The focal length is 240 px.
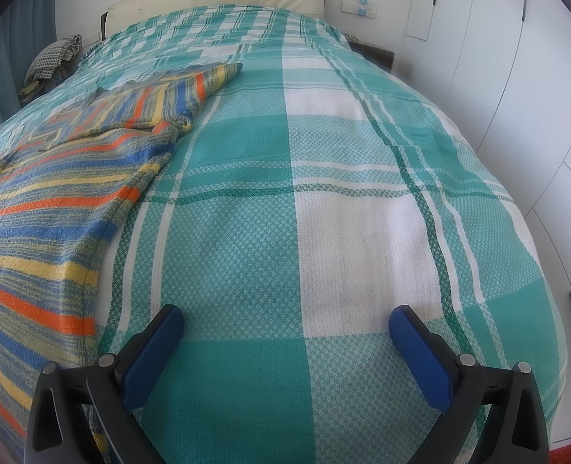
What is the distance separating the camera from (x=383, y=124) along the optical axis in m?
0.186

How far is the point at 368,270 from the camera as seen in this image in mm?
101

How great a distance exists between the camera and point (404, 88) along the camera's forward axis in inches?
10.77

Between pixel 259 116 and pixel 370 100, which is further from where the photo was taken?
pixel 370 100

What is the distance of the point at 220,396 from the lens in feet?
0.227

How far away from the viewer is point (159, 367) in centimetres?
6.8

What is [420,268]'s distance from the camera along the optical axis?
10.1 cm

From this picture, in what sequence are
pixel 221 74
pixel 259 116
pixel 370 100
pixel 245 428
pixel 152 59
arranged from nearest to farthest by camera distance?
pixel 245 428 < pixel 259 116 < pixel 370 100 < pixel 221 74 < pixel 152 59

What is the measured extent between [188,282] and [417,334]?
92 millimetres

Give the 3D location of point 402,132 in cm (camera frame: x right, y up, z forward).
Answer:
(10.1, 8.7, 18.0)

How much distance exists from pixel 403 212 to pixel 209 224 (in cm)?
10.2

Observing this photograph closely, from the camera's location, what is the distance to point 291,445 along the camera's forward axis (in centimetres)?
6.0

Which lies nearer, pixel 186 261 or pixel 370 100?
pixel 186 261

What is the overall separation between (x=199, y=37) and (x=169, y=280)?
127.7 cm

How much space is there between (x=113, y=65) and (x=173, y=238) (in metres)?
1.175

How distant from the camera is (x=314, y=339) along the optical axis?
84mm

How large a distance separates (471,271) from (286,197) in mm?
108

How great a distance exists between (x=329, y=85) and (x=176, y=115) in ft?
0.559

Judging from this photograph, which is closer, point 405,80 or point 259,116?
point 259,116

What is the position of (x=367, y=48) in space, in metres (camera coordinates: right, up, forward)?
(0.493, 1.113, 1.090)

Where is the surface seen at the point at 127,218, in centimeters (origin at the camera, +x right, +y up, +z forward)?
(-8.8, 0.8, 11.4)

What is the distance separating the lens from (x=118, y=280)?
0.302ft

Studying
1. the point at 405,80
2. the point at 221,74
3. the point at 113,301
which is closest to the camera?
the point at 113,301
